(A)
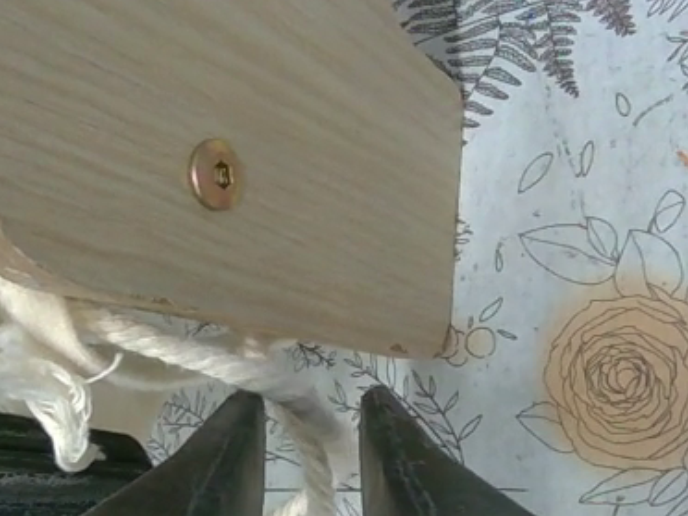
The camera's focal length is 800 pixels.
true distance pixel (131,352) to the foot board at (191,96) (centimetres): 4.5
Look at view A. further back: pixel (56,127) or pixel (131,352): pixel (131,352)
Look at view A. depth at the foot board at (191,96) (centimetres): 13.1
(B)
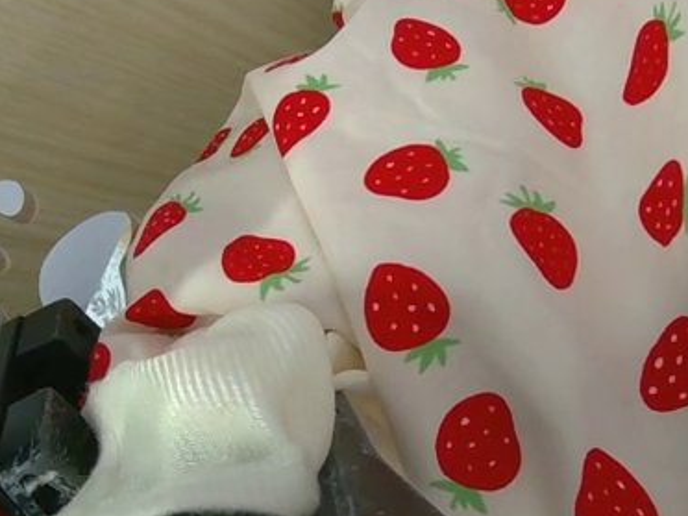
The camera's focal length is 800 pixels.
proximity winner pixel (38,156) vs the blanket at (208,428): blanket at (208,428)
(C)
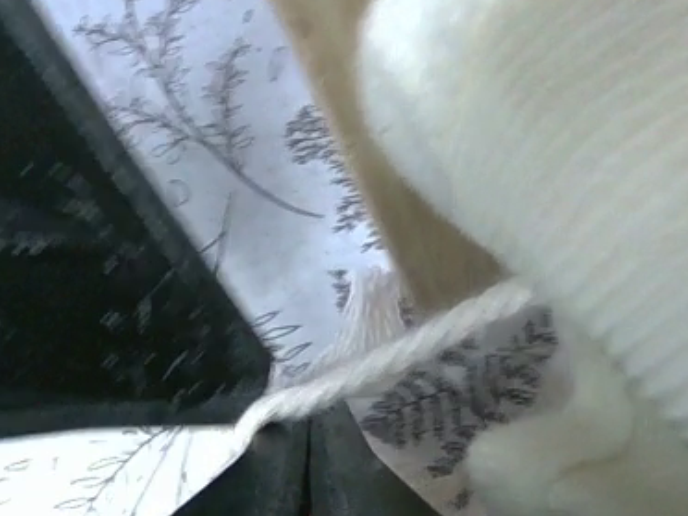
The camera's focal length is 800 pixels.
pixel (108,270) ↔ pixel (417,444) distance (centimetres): 8.1
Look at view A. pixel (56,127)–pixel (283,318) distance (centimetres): 5.8
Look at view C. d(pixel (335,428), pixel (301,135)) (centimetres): 8.8
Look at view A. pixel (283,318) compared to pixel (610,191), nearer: pixel (283,318)
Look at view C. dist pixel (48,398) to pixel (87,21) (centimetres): 14.0
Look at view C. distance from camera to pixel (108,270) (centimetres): 10.1
